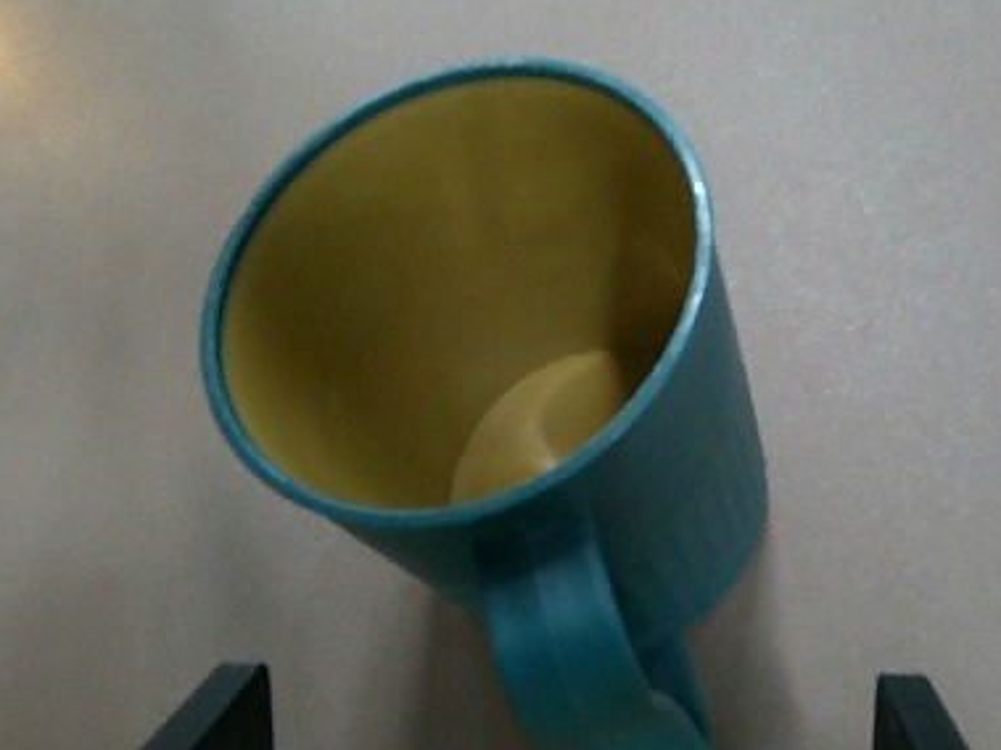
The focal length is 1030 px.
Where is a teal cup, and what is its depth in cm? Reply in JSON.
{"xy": [468, 341], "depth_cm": 22.8}
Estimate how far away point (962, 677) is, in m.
0.200
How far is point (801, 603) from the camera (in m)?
0.214
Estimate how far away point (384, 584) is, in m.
0.237
